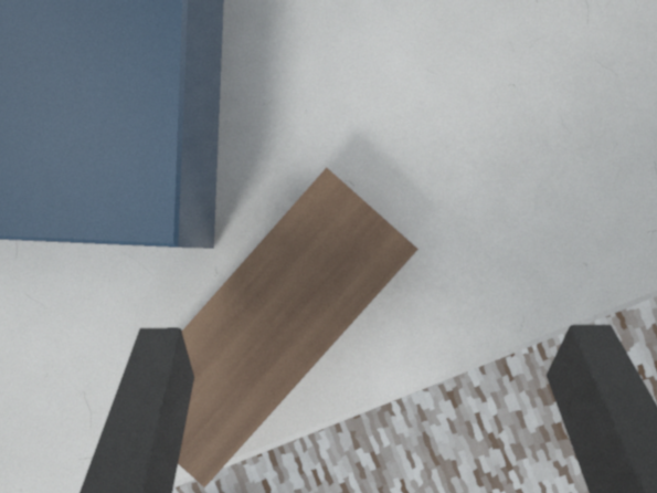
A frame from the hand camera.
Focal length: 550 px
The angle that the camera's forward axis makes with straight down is 1 deg.
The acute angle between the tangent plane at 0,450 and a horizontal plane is 0 deg.
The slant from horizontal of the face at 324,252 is 0 deg.
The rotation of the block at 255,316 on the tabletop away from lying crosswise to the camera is 48 deg.
